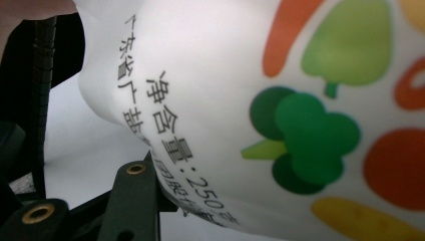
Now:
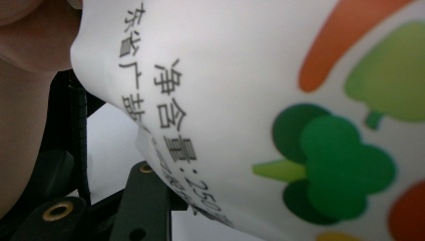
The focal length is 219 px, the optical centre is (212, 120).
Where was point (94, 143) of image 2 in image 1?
[55, 118]
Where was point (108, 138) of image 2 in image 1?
[73, 114]
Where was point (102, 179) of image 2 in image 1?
[62, 158]
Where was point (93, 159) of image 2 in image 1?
[52, 135]
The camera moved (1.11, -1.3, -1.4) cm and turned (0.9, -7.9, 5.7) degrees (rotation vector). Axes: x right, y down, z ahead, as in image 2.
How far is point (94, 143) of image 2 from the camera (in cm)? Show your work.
Same point in image 1: (55, 118)
Lens distortion: small
With the camera's turn undone = (55, 118) rotated by (-0.9, 7.9, -5.7) degrees = (97, 134)
Shift in y = 134 - 143 = -9 px, too small to triangulate
Depth ≈ 31.9 cm
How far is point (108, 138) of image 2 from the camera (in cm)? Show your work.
Same point in image 1: (73, 114)
Lens distortion: small
With the camera's turn undone = (73, 114) rotated by (-0.9, 7.9, -5.7) degrees = (112, 129)
Shift in y = 129 - 138 = -9 px, too small to triangulate
Depth ≈ 31.0 cm
